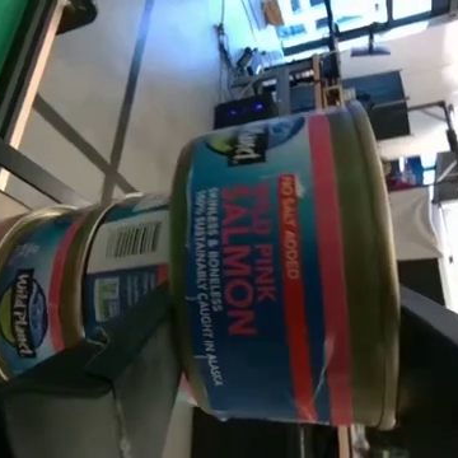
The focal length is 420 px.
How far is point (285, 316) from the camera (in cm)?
8.2
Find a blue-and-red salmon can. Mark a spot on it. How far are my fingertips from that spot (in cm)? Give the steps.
Where the fingertips would meet: at (285, 296), depth ~ 10.9 cm
Blue-and-red salmon can: at (283, 275), depth ~ 8.2 cm
Ahead = object depth - fingertip depth = 8.2 - 10.9 = -2.7 cm
Right of the fingertips ~ -0.3 cm
Down from the fingertips ~ -0.9 cm
Distance = sqrt(ahead**2 + right**2 + down**2) = sqrt((-2.7)**2 + (-0.3)**2 + (-0.9)**2) = 2.9 cm
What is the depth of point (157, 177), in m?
2.331
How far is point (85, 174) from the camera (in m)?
1.756
